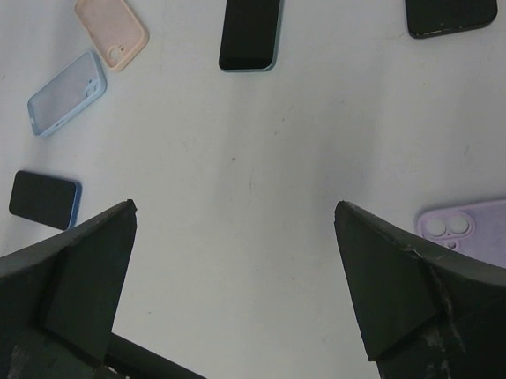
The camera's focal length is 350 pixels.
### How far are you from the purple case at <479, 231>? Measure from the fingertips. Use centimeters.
About 25 cm.

